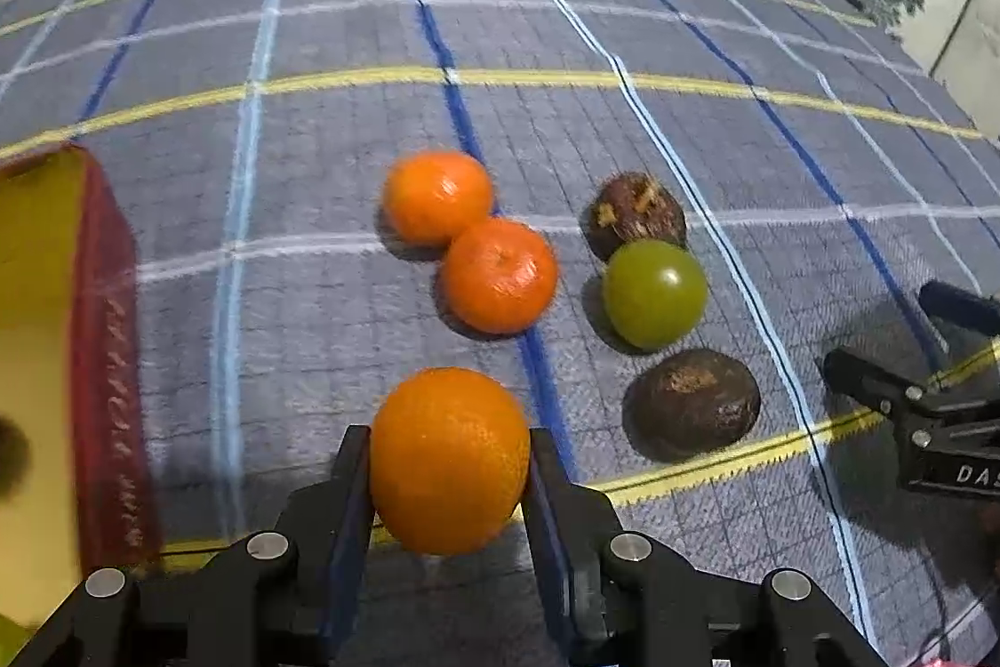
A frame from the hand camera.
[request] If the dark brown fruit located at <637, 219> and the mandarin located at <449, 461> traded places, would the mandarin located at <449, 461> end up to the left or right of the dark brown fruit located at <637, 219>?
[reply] right
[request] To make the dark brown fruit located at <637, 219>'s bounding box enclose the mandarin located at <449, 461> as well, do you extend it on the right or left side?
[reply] left
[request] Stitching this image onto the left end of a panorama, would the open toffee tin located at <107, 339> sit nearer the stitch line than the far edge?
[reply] no
